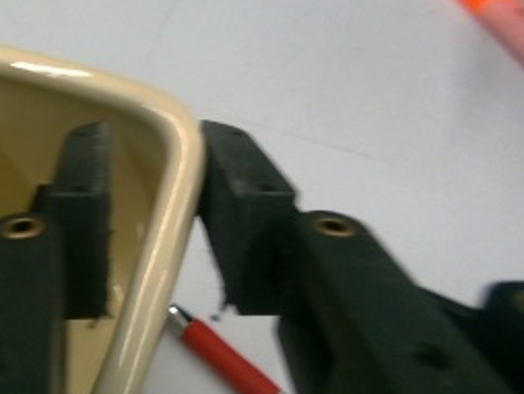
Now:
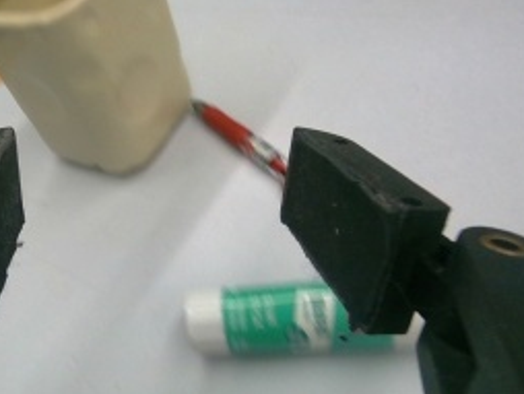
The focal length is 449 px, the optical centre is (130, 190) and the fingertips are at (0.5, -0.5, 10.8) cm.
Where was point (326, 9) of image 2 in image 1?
[291, 128]
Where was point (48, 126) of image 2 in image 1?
out of view
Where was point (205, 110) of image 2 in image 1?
[186, 325]
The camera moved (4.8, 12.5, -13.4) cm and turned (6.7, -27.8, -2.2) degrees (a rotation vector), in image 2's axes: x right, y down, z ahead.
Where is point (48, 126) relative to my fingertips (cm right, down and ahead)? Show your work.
Match in image 1: out of view, so can't triangulate
Estimated depth ≈ 26.0 cm
Right of the camera = (x − centre x) × depth ÷ focal length = (48 − 130) × 26.0 ÷ 449 = -4.7 cm
Down from the camera = (y − centre y) × depth ÷ focal length = (126 − 190) × 26.0 ÷ 449 = -3.7 cm
Offset = (right, down, depth) − fingertips = (-4.7, -3.7, 26.0) − (0.5, -0.5, 10.8) = (-5.2, -3.2, 15.2) cm
Would closing now pinch that exact spot? no
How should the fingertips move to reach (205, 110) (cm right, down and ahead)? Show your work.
Match in image 1: (186, 325)
Lens distortion: small
Without the rotation = (186, 325) rotated by (-6.7, 27.8, 2.2) degrees = (445, 430)
Disparity in y = 430 − 110 = 320 px
Pixels from centre = 430 − 190 = 240 px
Depth = (focal length × move down − pixels from centre × move ahead) ÷ disparity = (449 × 12.5 − 240 × (-13.4)) ÷ 320 = (5612.5 − (-3216)) ÷ 320 = 8828.5 ÷ 320 = 27.6 cm
Right of the camera = (x − centre x) × depth ÷ focal length = (205 − 130) × 27.6 ÷ 449 = 4.6 cm
Down from the camera = (y − centre y) × depth ÷ focal length = (110 − 190) × 27.6 ÷ 449 = -4.9 cm
Offset = (right, down, depth) − fingertips = (4.6, -4.9, 27.6) − (0.5, -0.5, 10.8) = (4.1, -4.4, 16.8) cm
Would closing now pinch that exact spot? no
